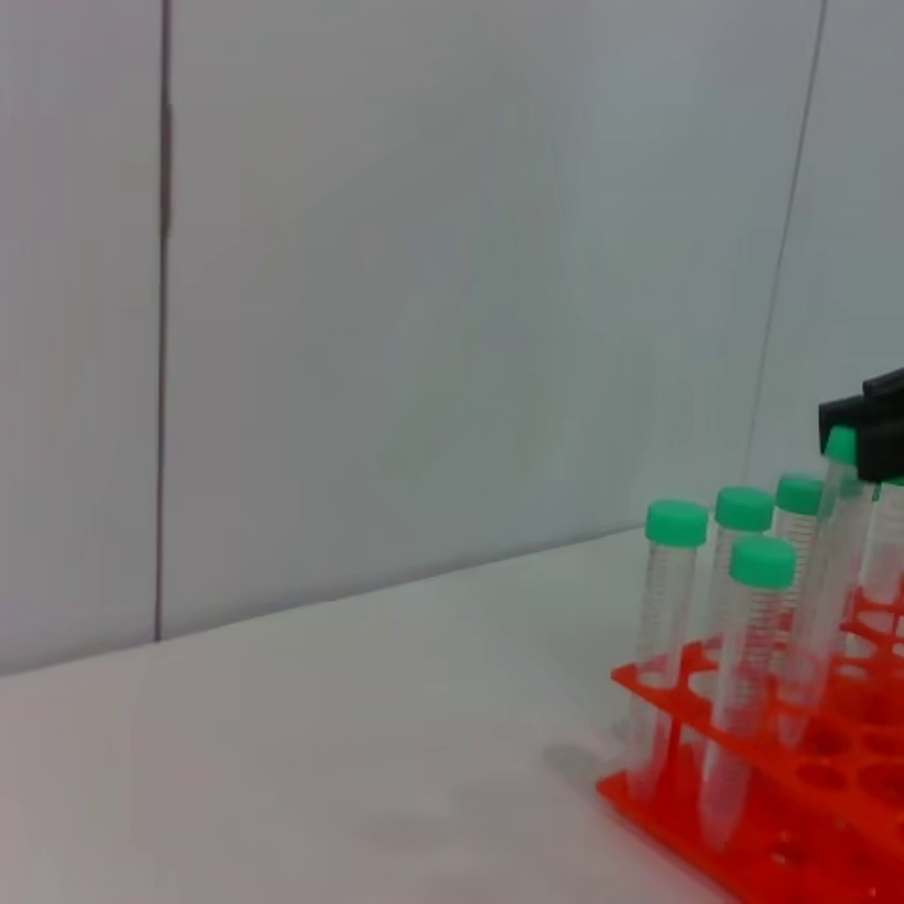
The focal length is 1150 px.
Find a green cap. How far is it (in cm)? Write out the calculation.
Pixel: (763, 562)
Edge pixels: (733, 558), (793, 567)
Size in the image = √((793 - 733)² + (567 - 558)²) = 61 px
Real size ≈ 1.9 cm
Distance = focal length × real size / size in the image = 1150 × 1.9 / 61 = 35.8 cm
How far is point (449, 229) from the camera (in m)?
0.539
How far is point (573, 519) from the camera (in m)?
0.661
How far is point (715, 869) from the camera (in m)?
0.387
